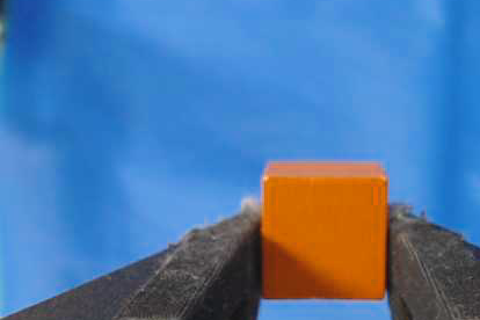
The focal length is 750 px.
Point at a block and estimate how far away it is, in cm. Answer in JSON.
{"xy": [324, 230], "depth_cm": 15.0}
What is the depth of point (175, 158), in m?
0.393
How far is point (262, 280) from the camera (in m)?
0.152
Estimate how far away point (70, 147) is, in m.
0.396
